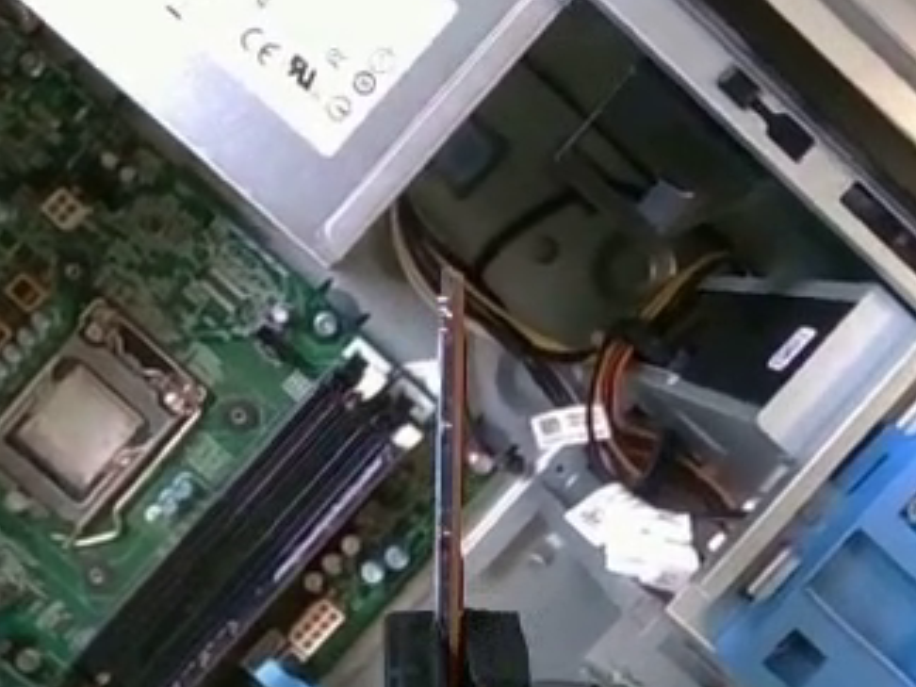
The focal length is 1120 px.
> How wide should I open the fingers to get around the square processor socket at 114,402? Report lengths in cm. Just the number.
6.7
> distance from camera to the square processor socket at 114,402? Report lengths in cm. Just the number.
37.9
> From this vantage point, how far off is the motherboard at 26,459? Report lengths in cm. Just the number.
38.0
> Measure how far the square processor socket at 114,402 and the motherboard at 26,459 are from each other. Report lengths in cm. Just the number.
3.6
